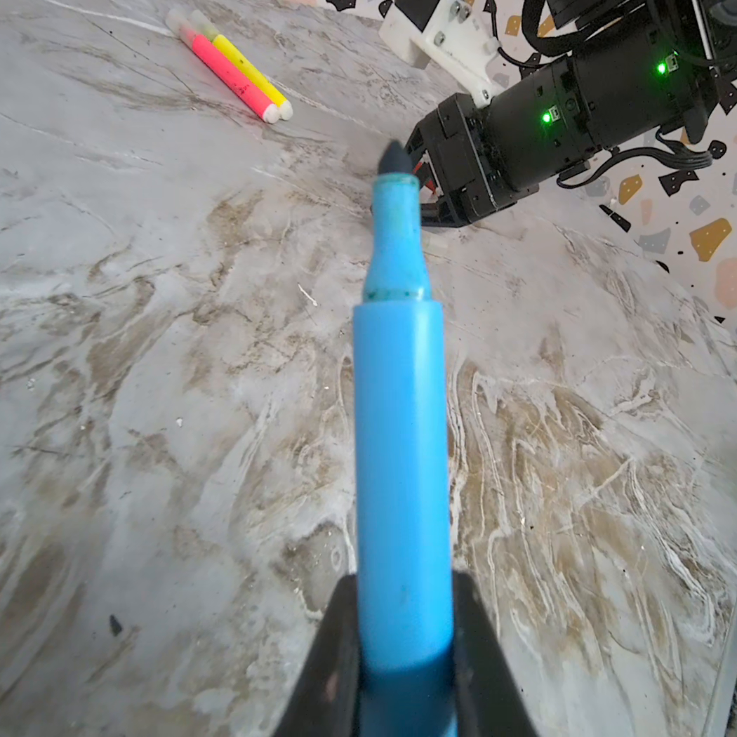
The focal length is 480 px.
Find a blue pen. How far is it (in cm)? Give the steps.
Pixel: (405, 598)
Edge pixels: (355, 440), (447, 439)
Apparent size = √((447 - 355)² + (440 - 439)²) = 92 px
Real size ≈ 1.3 cm
Distance from the camera = focal length · real size / apparent size = 480 · 1.3 / 92 = 6.8 cm
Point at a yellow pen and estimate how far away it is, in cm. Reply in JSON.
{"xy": [204, 24], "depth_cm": 43.4}
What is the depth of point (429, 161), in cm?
32.0
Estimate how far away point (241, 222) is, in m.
0.312
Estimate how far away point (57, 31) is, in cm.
34.5
